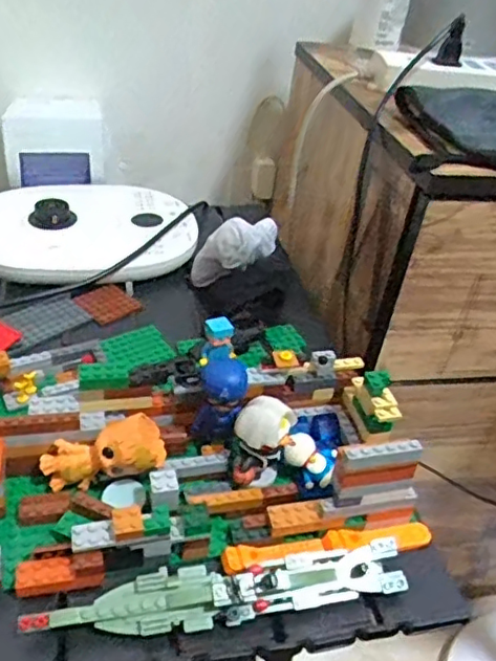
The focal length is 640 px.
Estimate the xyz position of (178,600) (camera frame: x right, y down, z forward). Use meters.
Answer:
(-0.039, 0.151, 0.358)

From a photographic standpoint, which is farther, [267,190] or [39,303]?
[267,190]

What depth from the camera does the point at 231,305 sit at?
62.9 centimetres

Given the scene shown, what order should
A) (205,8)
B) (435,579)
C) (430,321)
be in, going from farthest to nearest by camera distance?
1. (205,8)
2. (430,321)
3. (435,579)

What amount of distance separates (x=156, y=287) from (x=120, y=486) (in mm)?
267

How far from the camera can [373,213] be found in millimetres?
571

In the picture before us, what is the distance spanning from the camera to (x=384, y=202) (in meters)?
0.552

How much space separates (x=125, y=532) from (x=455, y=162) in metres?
0.360

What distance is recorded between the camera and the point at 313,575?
1.261 feet

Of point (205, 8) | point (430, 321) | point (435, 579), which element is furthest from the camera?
point (205, 8)

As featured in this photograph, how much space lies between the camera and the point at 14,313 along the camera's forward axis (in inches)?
23.02

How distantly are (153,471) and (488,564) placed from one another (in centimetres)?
63.3

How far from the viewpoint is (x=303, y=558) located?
38.7 cm

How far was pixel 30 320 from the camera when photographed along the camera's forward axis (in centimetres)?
57.5

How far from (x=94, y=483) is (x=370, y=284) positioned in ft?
1.016

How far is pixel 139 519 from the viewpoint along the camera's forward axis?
364 mm

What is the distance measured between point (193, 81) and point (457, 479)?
61.9cm

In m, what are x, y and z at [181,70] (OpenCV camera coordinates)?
(-0.092, -0.360, 0.877)

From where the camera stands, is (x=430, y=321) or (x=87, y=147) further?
(x=87, y=147)

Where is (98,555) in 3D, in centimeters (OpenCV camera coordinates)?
(-8.6, 12.9, 36.7)

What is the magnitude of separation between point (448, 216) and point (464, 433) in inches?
10.73

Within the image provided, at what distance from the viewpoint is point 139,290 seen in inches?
25.24

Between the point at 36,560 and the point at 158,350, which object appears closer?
the point at 36,560
